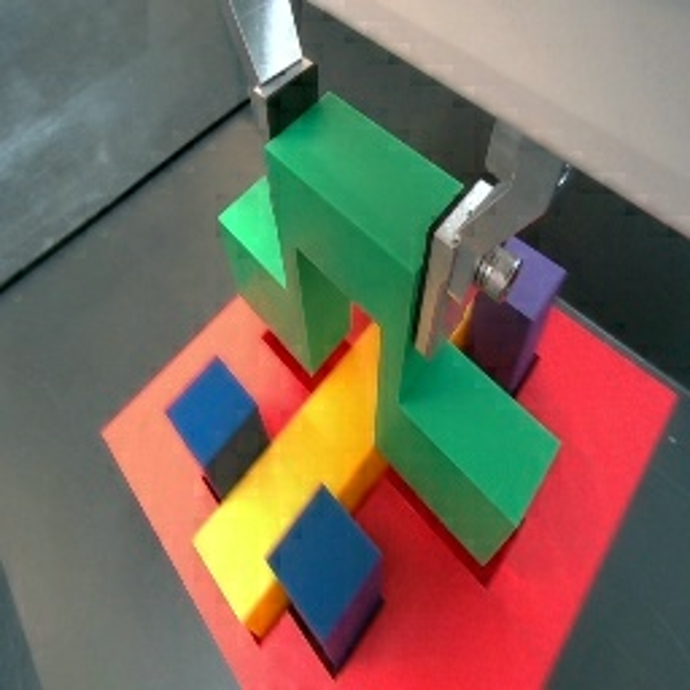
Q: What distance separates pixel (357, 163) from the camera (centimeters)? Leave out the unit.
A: 13.6
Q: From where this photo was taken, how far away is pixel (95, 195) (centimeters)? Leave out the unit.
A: 41.1
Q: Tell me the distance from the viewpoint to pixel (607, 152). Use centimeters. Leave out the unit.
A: 6.3
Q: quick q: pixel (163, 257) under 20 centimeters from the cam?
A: Nope
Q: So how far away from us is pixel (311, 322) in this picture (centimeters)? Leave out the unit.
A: 19.4
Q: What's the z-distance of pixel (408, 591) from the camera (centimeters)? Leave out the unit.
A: 19.3
